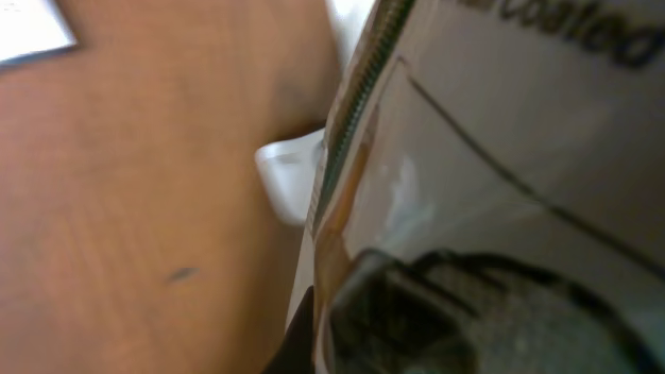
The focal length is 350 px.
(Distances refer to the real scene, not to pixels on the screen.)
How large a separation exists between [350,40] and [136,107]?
0.252 meters

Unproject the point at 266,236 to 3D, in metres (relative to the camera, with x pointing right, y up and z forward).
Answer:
(-0.070, -0.052, 0.365)

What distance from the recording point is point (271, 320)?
1.236 feet

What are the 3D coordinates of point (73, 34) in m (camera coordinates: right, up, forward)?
(-0.187, 0.110, 0.246)

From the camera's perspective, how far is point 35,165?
23.7cm

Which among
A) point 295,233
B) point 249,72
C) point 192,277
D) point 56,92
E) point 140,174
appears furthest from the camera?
point 295,233

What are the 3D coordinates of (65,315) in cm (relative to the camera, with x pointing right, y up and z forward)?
(-19.9, -9.5, 25.4)

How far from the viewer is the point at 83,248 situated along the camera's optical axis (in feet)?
0.849

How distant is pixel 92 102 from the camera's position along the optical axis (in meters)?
0.256

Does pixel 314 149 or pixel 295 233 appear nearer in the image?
pixel 314 149

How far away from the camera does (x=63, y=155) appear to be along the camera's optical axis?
0.811ft

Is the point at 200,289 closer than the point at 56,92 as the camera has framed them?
No

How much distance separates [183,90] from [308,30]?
0.161 metres

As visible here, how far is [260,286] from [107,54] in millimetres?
250

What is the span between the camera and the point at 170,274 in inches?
11.91

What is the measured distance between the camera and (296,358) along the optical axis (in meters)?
0.058

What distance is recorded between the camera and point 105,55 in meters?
0.260

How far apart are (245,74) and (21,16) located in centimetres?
16.5

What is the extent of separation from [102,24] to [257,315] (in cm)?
29.4

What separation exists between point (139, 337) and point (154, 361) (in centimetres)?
2.8

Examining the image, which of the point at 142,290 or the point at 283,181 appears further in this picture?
the point at 283,181

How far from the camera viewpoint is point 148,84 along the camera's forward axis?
28.0 cm

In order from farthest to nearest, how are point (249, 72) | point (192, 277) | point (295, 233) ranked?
1. point (295, 233)
2. point (249, 72)
3. point (192, 277)
